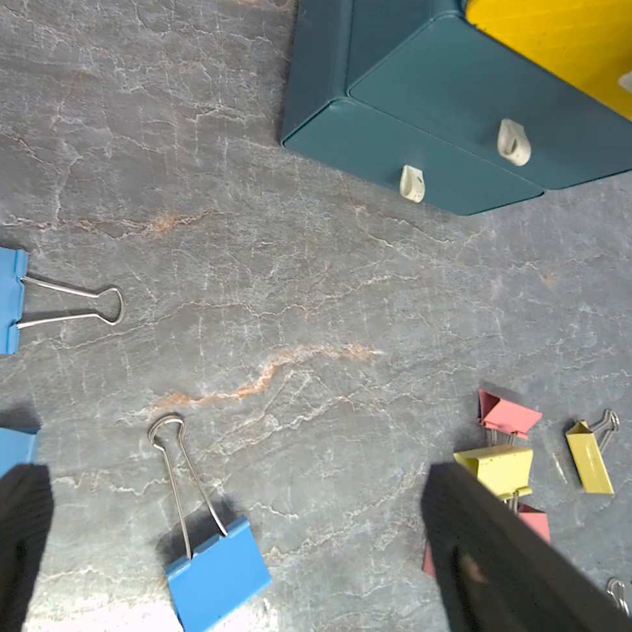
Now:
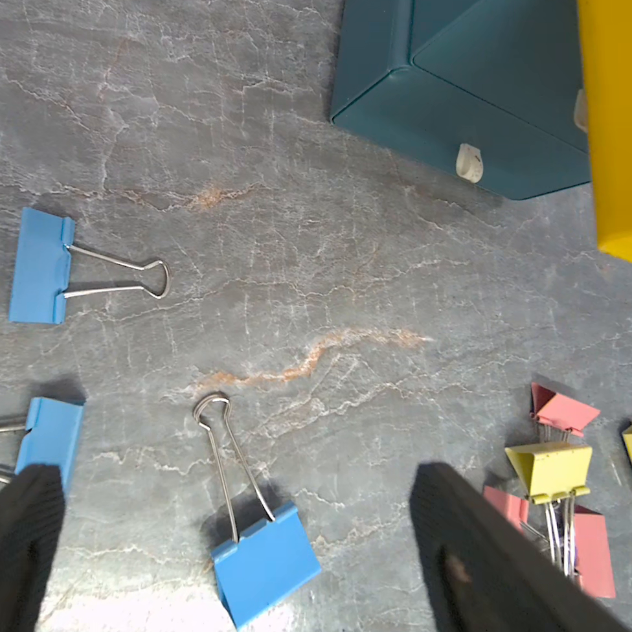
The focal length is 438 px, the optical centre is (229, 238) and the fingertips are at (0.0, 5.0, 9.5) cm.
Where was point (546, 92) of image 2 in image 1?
[474, 122]
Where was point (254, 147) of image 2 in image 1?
[207, 173]
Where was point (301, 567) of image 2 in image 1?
[253, 579]
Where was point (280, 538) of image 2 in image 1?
[232, 552]
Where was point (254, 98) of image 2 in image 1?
[207, 125]
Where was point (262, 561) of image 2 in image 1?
[215, 575]
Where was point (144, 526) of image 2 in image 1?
[99, 548]
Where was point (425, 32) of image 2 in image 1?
[359, 67]
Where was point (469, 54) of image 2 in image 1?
[399, 88]
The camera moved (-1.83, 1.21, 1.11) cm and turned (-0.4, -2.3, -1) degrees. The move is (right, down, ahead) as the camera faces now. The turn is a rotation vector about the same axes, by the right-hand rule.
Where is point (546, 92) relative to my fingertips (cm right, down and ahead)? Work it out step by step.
Match in image 1: (474, 122)
Lens distortion: small
Without the rotation = (474, 122) rotated by (0.4, 2.3, 1) degrees = (500, 120)
Disparity in x = 500 − 546 = -46 px
Pixels from centre = 500 − 229 = 271 px
Depth = (focal length × move right − pixels from centre × move ahead) / disparity = (438 × (-1.83) − 271 × 1.11) / (-46) = (-801.54 − 300.81) / (-46) = -1102.35 / (-46) = 24.0 cm
Right of the camera ≈ 17.5 cm
Down from the camera ≈ -7.5 cm
From the fingertips = (right, down, depth) − fingertips = (17.5, -7.5, 24.0) − (0.0, 5.0, 9.5) = (17.5, -12.5, 14.5) cm
If I closed now, would that point be between the fingertips? no
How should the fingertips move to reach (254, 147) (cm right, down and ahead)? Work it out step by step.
Match in image 1: (207, 173)
Lens distortion: small
Without the rotation = (207, 173) rotated by (0.4, 2.3, 1) degrees = (226, 170)
Disparity in x = 226 − 254 = -28 px
Pixels from centre = 226 − 229 = -3 px
Depth = (focal length × move right − pixels from centre × move ahead) / disparity = (438 × (-1.83) − (-3) × 1.11) / (-28) = (-801.54 − (-3.33)) / (-28) = -798.21 / (-28) = 28.5 cm
Right of the camera ≈ 1.6 cm
Down from the camera ≈ -5.6 cm
From the fingertips = (right, down, depth) − fingertips = (1.6, -5.6, 28.5) − (0.0, 5.0, 9.5) = (1.6, -10.6, 19.0) cm
If I closed now, would that point be between the fingertips? no
